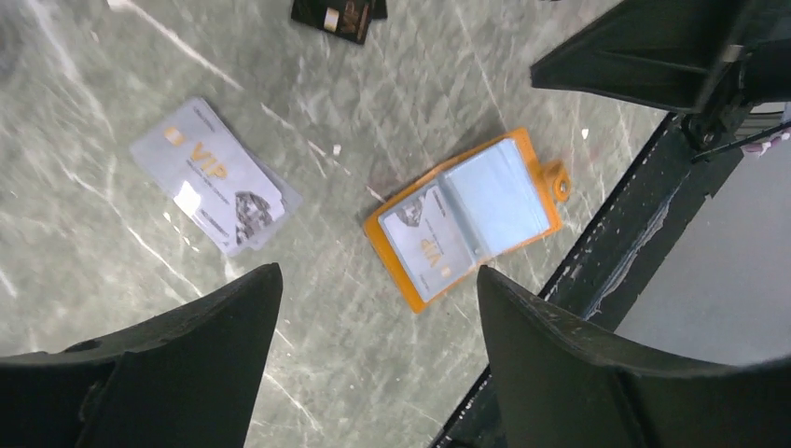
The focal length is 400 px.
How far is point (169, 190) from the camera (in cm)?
26.6
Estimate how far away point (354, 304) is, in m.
0.343
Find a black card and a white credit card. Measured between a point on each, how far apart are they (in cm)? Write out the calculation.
Black card: pixel (341, 18), depth ≈ 28.3 cm
White credit card: pixel (190, 154), depth ≈ 26.5 cm
Gap across the image ≈ 14.0 cm
Depth gap = 28.3 - 26.5 = 1.8 cm
Distance = √(gap across the image² + depth gap²) = √(14.0² + 1.8²) = 14.1 cm
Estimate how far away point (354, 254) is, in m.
0.332
